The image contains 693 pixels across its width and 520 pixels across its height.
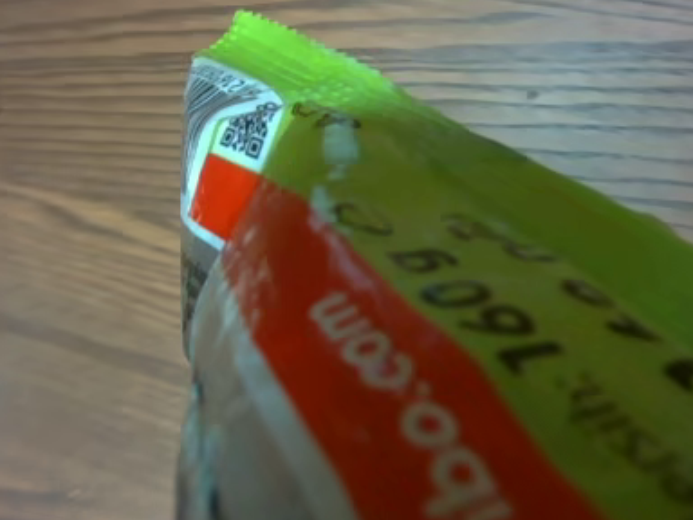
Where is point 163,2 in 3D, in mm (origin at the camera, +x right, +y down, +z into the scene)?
(-90, -126, 285)

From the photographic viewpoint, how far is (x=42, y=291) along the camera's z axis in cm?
31.7

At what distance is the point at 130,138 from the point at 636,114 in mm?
235

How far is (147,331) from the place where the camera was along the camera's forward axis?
0.994ft

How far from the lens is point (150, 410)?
1.006 feet

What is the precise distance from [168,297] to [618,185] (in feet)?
0.711

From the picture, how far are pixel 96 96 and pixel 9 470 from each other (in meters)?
0.217

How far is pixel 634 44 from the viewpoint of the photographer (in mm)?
236

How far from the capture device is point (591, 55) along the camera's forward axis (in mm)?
240

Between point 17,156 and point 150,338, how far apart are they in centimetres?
12.4

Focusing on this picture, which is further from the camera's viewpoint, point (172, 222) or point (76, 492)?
point (76, 492)

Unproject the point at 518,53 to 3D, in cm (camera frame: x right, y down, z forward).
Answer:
(7.3, -8.8, 24.7)

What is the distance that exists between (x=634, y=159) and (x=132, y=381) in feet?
0.863

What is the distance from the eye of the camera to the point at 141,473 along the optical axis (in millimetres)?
312

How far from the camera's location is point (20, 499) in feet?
1.094

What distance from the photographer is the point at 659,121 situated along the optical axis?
0.236 meters

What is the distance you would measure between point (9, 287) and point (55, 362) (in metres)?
0.048

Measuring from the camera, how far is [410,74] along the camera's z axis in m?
0.259

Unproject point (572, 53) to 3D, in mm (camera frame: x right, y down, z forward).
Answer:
(94, -86, 242)
